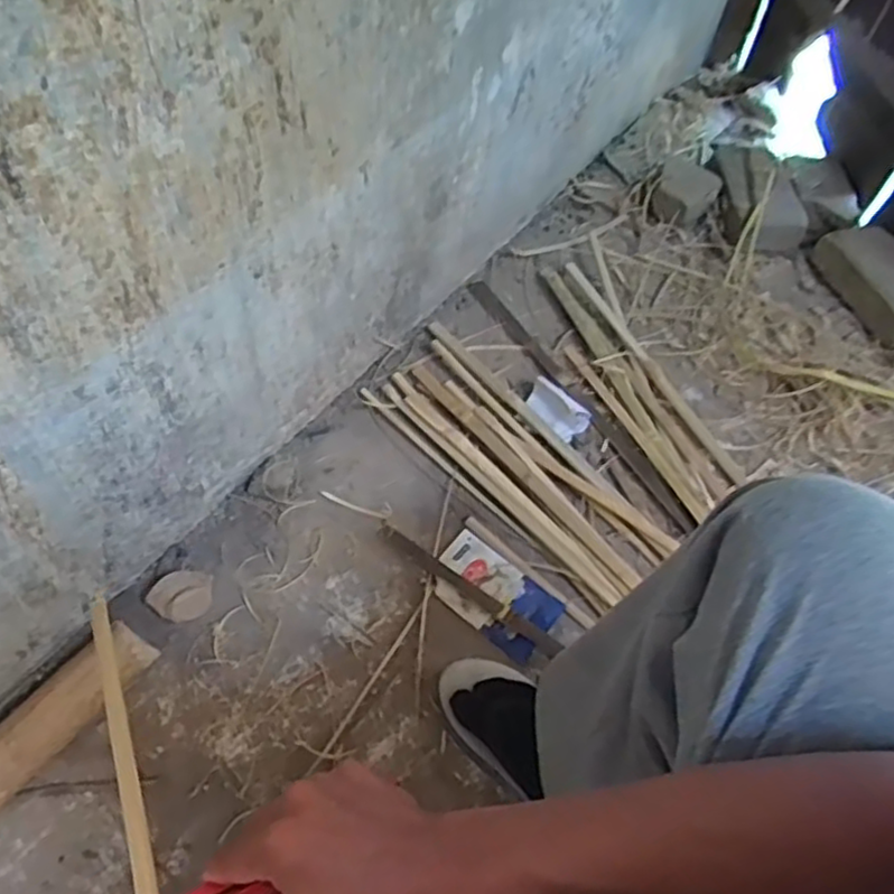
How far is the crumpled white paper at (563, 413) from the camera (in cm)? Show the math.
Edges: (534, 381), (587, 431)
True span: about 9.7 cm
Apparent span = sqrt((587 - 534)^2 + (431 - 381)^2) = 73 px
Focal length: about 740 px
Depth = focal length * true span / apparent span = 740 * 9.7 / 73 = 98.3 cm
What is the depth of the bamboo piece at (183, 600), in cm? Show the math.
Edges: (144, 598), (213, 598)
True span: about 7.8 cm
Apparent span = 213 - 144 = 69 px
Depth = focal length * true span / apparent span = 740 * 7.8 / 69 = 83.7 cm
